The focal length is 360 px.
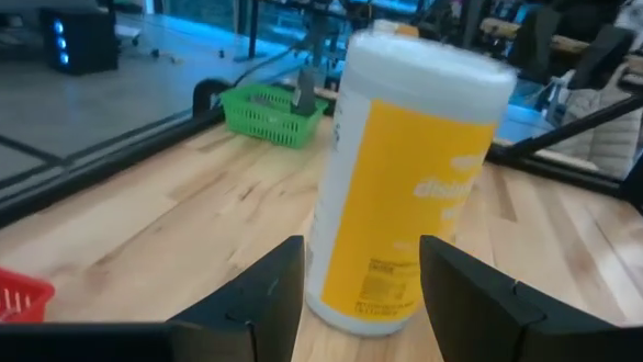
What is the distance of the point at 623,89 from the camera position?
1.107 ft

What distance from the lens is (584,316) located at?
59mm

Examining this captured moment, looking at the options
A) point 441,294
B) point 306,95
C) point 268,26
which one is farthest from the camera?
point 268,26

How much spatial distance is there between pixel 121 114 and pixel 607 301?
2936 millimetres

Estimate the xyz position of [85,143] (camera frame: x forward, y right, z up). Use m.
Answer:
(2.204, -1.438, 0.230)

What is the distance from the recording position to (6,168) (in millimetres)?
1854

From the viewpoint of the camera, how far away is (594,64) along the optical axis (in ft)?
0.994

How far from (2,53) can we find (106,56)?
86.2cm

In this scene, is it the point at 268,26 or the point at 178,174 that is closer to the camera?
the point at 178,174

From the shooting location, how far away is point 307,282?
11.69 inches

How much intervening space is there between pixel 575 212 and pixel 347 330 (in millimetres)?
473

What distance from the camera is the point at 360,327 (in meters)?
0.275

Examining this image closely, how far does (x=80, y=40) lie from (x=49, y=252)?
3.551m

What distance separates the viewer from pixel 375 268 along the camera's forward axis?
0.246m

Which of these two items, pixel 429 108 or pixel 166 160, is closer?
pixel 429 108

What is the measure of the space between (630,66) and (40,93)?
134.83 inches

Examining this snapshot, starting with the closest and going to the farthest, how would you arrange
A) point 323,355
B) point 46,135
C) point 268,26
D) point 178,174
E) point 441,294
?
1. point 441,294
2. point 323,355
3. point 178,174
4. point 46,135
5. point 268,26

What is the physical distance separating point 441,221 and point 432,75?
9.7 cm

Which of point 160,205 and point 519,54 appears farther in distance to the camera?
point 160,205

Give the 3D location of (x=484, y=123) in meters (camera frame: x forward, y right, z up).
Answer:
(0.200, 0.094, 0.033)

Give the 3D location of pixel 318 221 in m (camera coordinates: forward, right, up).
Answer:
(0.268, -0.002, -0.030)

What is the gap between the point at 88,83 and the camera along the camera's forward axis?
305.8 centimetres

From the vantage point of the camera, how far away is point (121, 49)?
4.030 metres
